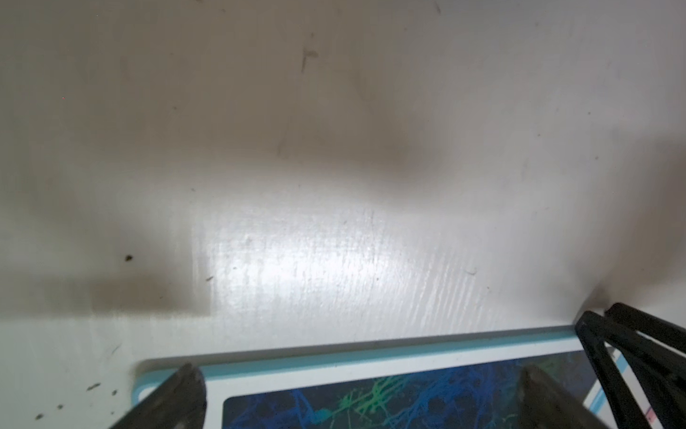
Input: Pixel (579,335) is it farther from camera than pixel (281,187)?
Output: yes
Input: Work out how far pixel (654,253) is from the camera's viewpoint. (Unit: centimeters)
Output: 17.7cm
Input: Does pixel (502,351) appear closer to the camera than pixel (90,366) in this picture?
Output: no
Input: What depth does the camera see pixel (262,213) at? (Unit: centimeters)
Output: 10.6cm
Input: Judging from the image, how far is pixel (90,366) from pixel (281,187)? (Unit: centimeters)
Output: 8.5cm
